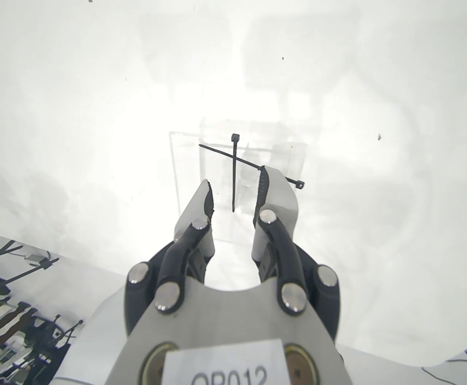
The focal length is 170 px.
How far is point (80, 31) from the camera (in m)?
0.134
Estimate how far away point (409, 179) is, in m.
0.132
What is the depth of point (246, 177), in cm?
16.2
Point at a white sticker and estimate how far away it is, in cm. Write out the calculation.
Position in the image: (258, 362)
Edges: (164, 362), (285, 362)
Apparent size = 285 - 164 = 121 px
True size ≈ 3.4 cm
Depth = focal length * true size / apparent size = 170 * 3.4 / 121 = 4.8 cm
